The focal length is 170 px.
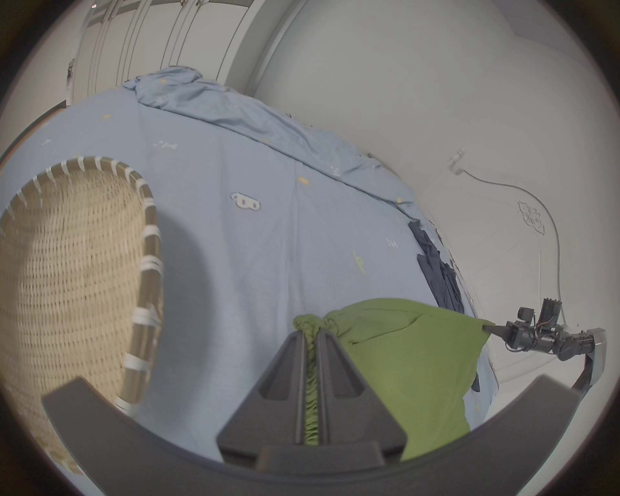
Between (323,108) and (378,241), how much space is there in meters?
1.296

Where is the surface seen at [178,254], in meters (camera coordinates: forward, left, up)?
(0.160, 0.150, -0.008)

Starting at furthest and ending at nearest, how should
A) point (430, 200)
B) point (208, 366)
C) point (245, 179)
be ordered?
point (430, 200) > point (245, 179) > point (208, 366)

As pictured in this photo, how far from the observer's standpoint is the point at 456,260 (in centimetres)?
80.7

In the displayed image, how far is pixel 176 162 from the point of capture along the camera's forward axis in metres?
0.226

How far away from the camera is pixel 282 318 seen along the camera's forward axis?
0.603 feet

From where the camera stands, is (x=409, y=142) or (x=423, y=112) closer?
(x=423, y=112)

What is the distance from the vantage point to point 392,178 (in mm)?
733

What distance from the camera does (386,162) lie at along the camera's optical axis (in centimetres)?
145.5

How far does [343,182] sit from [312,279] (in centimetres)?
40.8

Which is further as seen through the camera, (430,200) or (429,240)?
(430,200)

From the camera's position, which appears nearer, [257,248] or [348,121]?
[257,248]

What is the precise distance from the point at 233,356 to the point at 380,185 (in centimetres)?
71.5

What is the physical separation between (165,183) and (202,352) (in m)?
0.239

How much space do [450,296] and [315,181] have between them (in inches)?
24.83

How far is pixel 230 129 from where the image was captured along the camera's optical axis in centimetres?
37.9

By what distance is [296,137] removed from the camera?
1.554ft

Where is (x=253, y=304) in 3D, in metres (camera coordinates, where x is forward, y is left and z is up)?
(0.177, 0.064, -0.064)

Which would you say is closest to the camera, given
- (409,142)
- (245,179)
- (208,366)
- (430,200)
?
(208,366)

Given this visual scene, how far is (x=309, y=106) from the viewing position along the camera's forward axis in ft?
3.563

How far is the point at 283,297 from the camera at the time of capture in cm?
20.0

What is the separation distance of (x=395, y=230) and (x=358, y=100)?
4.013 ft

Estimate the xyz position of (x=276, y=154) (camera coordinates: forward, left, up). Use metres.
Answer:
(0.421, 0.092, 0.256)
